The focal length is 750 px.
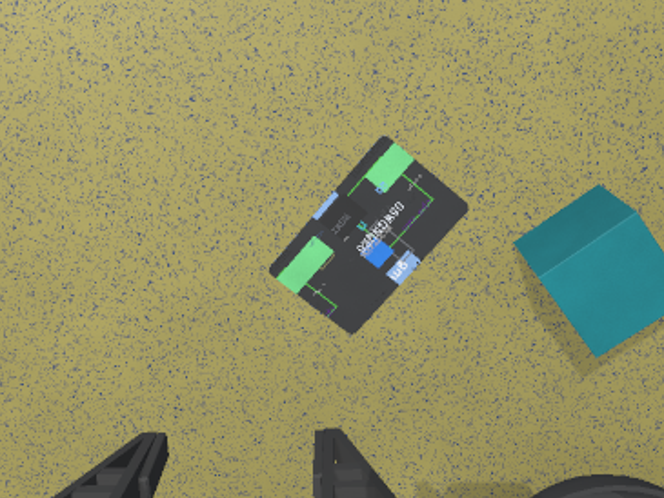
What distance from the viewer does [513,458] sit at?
393mm

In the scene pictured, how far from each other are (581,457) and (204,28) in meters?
0.285

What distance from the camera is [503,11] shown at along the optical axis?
32.1 centimetres

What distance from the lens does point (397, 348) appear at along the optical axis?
372mm

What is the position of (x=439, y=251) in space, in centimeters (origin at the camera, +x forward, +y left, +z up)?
(35.6, -5.1, -0.1)

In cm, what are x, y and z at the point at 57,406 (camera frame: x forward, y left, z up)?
(38.3, 14.0, -8.0)

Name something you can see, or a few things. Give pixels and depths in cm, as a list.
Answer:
- card (368, 235): 35.2 cm
- block (603, 269): 30.9 cm

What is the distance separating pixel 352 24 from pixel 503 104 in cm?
7.6

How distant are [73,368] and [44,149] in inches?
4.35

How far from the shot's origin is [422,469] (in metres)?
0.395

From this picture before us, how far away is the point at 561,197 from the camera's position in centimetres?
34.7

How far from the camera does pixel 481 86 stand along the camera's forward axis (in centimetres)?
33.1

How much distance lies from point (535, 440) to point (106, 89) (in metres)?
0.273

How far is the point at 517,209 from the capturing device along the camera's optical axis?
13.75 inches

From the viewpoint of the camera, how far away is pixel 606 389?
0.380m
